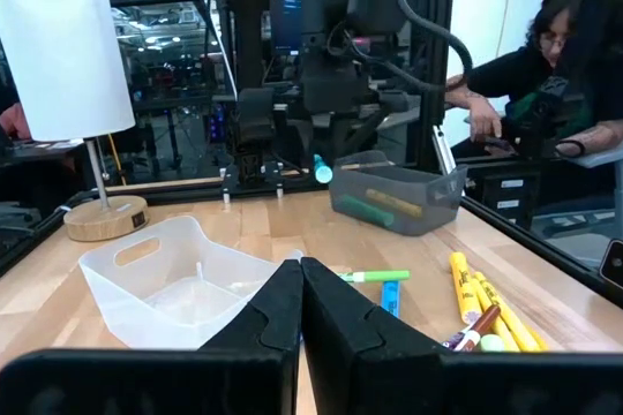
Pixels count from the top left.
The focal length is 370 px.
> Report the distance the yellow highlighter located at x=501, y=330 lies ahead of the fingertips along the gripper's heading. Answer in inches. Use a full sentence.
In the gripper's forward direction, the gap from the tips to the yellow highlighter located at x=501, y=330 measures 7.2 inches.
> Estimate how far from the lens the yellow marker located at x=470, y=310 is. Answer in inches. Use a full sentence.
From the lens, the yellow marker located at x=470, y=310 is about 14.3 inches away.
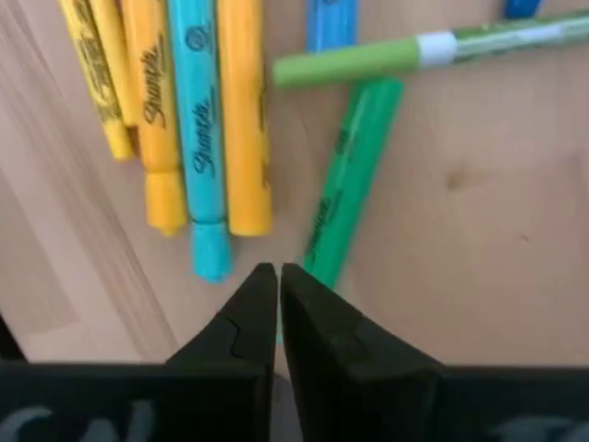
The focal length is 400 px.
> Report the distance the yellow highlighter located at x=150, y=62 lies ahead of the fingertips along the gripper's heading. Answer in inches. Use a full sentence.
In the gripper's forward direction, the gap from the tips to the yellow highlighter located at x=150, y=62 measures 2.7 inches.
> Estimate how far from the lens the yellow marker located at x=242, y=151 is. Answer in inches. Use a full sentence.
From the lens, the yellow marker located at x=242, y=151 is about 6.1 inches away.
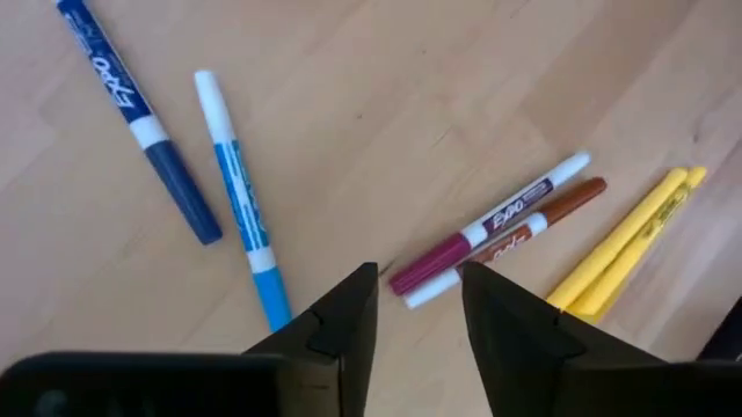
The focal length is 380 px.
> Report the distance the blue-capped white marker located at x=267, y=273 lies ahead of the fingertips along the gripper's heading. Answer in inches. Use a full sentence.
In the gripper's forward direction, the gap from the tips to the blue-capped white marker located at x=267, y=273 measures 2.1 inches.
